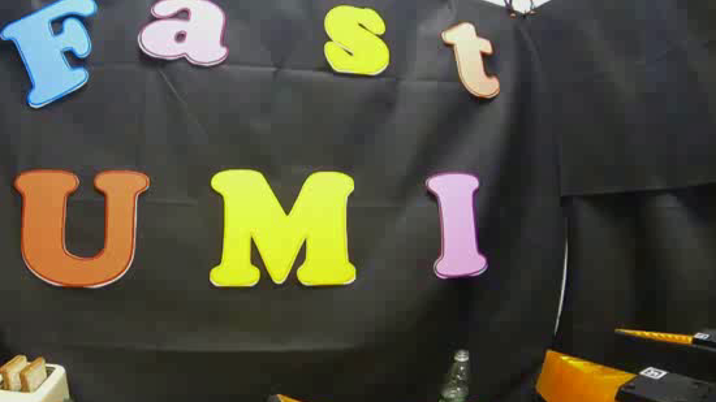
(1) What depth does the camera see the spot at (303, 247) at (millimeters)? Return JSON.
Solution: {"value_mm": 929}
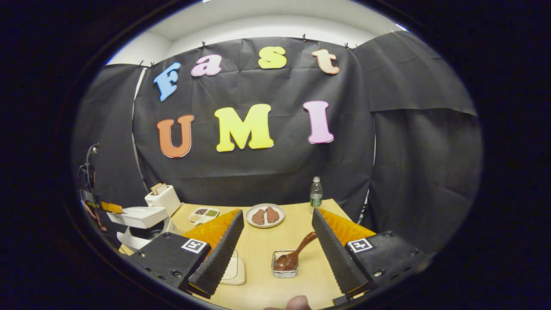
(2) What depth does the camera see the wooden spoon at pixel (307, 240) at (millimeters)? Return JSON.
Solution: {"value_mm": 303}
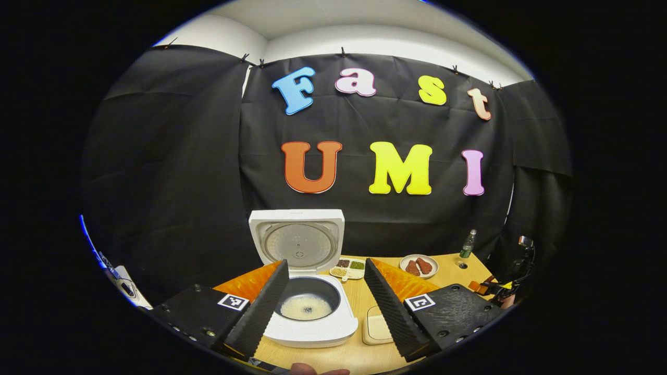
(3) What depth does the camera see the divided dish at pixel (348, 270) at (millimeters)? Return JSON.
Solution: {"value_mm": 643}
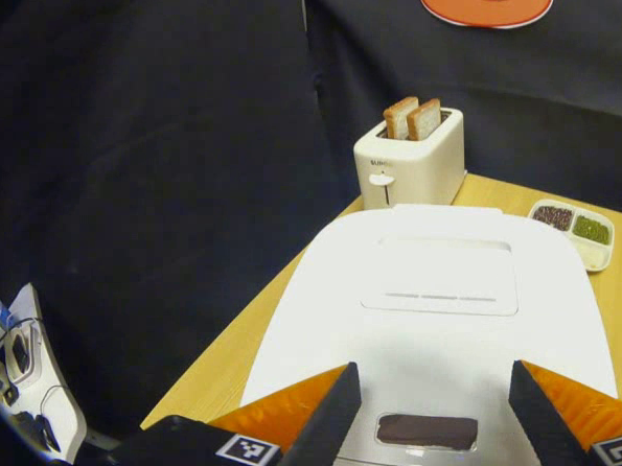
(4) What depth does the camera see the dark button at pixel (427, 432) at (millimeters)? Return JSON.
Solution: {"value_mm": 138}
